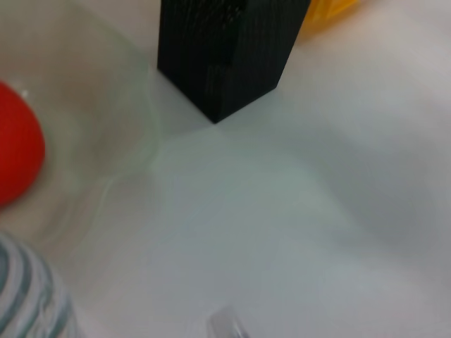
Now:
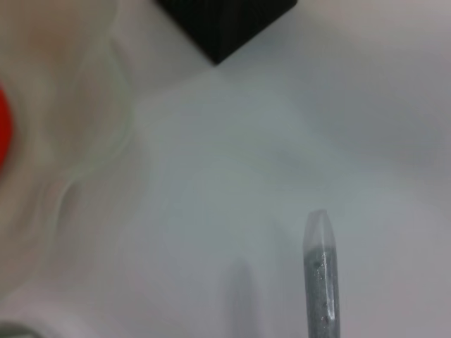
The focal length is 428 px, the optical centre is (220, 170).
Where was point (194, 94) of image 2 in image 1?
[196, 144]
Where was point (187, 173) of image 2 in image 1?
[189, 205]
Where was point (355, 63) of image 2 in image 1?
[322, 133]
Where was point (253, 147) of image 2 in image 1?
[244, 188]
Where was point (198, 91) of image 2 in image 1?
[199, 143]
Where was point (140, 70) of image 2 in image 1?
[152, 123]
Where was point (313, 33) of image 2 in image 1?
[289, 109]
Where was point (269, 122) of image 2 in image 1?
[257, 170]
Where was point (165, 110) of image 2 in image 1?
[172, 155]
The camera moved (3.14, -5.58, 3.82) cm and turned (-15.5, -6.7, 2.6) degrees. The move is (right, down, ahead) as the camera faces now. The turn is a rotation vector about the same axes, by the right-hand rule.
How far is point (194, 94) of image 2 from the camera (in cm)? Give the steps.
Match in image 1: (196, 144)
Lens distortion: small
Corrected for the turn = (196, 144) rotated by (15.5, 6.7, -2.6) degrees = (242, 23)
Shift in y = 23 - 94 = -71 px
Pixels from centre = 23 - 170 = -147 px
Depth = (focal length * move down - pixels from centre * move ahead) / shift = (428 * (-5.58) - (-147) * 3.82) / (-71) = (-2388.24 - (-561.54)) / (-71) = -1826.7 / (-71) = 25.7 cm
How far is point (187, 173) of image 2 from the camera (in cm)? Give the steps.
Match in image 1: (189, 205)
Lens distortion: small
Corrected for the turn = (189, 205) rotated by (15.5, 6.7, -2.6) degrees = (238, 88)
Shift in y = 88 - 173 = -85 px
Pixels from centre = 88 - 170 = -82 px
Depth = (focal length * move down - pixels from centre * move ahead) / shift = (428 * (-5.58) - (-82) * 3.82) / (-85) = (-2388.24 - (-313.24)) / (-85) = -2075 / (-85) = 24.4 cm
